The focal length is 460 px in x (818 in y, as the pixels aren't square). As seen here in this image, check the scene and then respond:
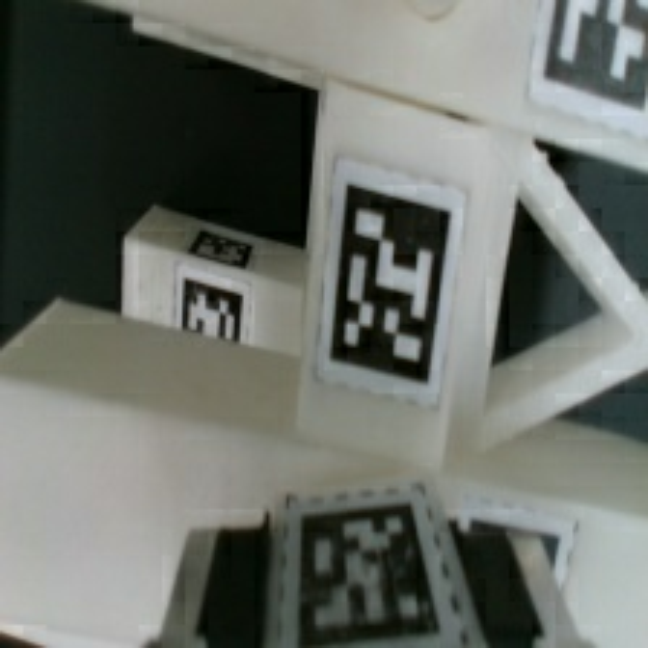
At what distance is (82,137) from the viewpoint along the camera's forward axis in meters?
0.177

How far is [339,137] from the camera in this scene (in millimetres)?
82

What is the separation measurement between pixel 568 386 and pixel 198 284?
0.367 ft

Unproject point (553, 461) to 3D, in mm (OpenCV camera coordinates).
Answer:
(51, 18, 105)

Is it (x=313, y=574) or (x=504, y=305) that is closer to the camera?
(x=313, y=574)

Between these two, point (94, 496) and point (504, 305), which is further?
point (504, 305)

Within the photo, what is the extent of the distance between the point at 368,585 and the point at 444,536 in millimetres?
14

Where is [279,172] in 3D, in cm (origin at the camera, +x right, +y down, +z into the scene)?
(-2.0, -3.3, 18.1)

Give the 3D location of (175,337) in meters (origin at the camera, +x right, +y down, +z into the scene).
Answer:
(-0.037, 0.002, 0.110)

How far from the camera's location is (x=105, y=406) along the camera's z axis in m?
0.086

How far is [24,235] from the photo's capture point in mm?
183

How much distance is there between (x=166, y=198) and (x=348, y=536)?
0.136 meters

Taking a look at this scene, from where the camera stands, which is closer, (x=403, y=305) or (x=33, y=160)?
(x=403, y=305)

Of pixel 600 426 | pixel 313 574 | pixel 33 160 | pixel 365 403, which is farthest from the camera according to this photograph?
pixel 600 426

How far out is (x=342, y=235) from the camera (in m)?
0.085

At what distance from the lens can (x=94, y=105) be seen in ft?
0.576

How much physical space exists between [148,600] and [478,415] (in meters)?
0.072

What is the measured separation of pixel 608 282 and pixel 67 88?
18.2 cm

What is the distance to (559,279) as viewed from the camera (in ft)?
0.629

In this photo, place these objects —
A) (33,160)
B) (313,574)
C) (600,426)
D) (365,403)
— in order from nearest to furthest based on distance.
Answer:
(313,574) < (365,403) < (33,160) < (600,426)

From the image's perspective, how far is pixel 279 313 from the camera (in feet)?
0.515

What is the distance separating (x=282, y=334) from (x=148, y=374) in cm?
6.6

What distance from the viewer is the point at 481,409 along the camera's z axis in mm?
99
